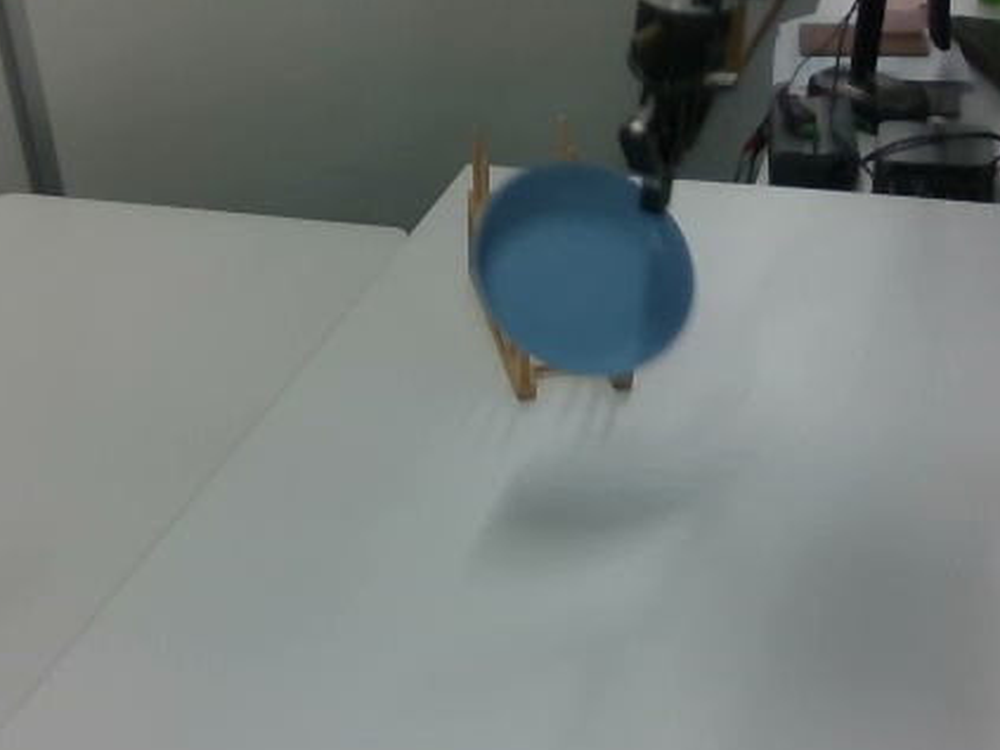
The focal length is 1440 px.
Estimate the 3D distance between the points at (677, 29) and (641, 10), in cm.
4.3
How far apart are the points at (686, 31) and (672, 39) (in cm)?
1.2
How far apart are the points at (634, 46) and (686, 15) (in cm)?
6.1
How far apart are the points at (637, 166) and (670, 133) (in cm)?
3.7
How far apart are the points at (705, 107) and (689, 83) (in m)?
0.091
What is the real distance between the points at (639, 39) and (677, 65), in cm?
3.8
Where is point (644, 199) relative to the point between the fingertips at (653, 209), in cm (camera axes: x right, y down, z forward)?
-1.1, -0.4, -1.7
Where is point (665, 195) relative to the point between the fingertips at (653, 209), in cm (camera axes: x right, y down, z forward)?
0.6, -0.7, -2.1
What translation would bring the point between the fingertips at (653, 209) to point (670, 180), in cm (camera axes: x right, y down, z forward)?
1.0, -1.9, -2.2
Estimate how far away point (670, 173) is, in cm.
121.7
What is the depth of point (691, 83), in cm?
113.8
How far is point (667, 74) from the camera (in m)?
1.134
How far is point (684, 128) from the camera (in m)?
1.199
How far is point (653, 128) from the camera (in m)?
1.176
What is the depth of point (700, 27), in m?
1.115
